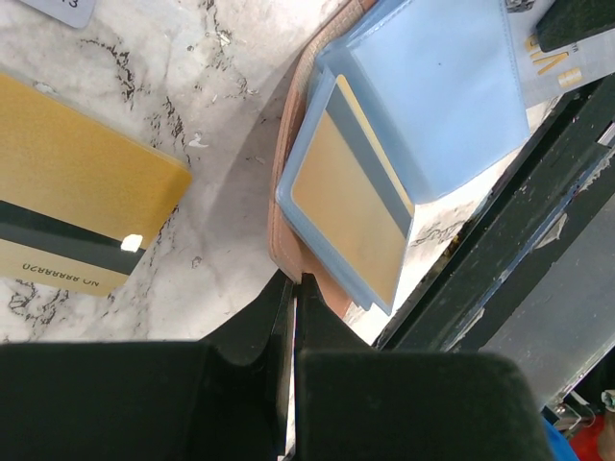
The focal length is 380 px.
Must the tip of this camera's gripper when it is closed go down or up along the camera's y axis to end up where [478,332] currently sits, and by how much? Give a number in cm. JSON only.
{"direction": "down", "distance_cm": 6.8}

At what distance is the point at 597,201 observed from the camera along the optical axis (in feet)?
1.01

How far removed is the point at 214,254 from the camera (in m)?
0.16

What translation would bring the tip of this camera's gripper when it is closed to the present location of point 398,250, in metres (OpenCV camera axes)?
(0.047, -0.012, 0.026)

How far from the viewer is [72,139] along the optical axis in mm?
113

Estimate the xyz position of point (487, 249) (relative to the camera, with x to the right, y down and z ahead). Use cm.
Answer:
(12.9, 1.0, 27.3)

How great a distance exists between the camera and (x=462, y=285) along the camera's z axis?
0.28 m

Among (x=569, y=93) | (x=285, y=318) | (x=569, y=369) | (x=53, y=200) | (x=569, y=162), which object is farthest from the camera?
(x=569, y=369)

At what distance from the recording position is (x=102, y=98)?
0.372 feet

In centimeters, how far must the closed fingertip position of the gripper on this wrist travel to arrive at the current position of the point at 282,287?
2.8

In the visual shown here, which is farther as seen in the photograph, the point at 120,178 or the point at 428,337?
the point at 428,337

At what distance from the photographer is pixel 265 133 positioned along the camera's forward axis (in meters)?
0.14

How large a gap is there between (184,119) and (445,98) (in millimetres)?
100

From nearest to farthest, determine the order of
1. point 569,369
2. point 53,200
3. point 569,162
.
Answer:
point 53,200 → point 569,162 → point 569,369

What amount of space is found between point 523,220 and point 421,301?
0.10 m

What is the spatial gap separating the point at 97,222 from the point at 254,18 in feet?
0.28

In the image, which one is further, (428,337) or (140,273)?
(428,337)

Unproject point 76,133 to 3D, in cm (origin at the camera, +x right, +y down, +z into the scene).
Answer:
(-7.1, -3.1, 11.3)

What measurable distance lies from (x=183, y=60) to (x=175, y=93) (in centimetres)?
1.1

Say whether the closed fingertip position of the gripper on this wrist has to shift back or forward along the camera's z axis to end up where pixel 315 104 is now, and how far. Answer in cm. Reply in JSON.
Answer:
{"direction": "back", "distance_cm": 2.5}

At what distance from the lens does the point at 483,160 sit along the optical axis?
17.7 cm

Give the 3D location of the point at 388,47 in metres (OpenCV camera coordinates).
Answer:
(0.028, -0.066, 0.132)

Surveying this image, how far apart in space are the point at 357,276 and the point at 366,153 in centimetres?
4.8

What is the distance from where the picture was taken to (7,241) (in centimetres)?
11.9

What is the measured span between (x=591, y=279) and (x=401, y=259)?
0.35 m

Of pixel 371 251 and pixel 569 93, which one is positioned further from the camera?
pixel 569 93

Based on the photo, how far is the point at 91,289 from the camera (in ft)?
0.47
